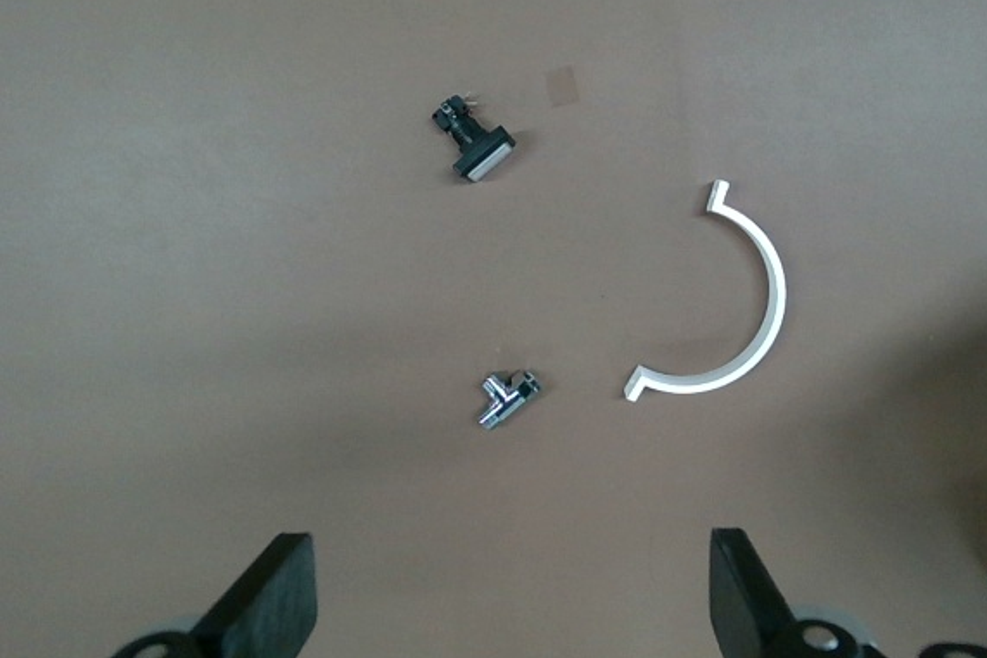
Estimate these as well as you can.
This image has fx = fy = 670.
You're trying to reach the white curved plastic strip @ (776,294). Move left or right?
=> Right
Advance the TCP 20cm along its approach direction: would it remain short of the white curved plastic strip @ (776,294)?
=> Yes
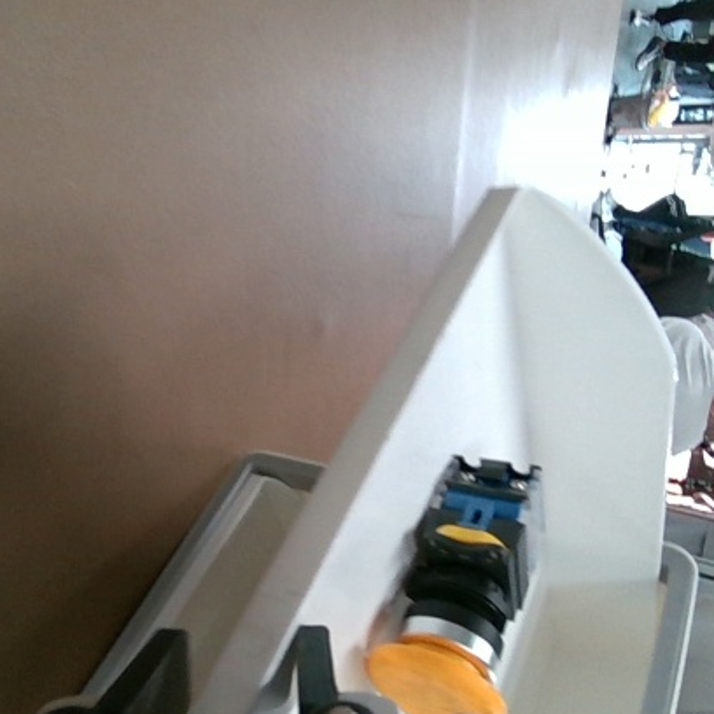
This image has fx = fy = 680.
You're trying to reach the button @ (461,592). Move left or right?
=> Right
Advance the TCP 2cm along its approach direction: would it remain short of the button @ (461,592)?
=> Yes
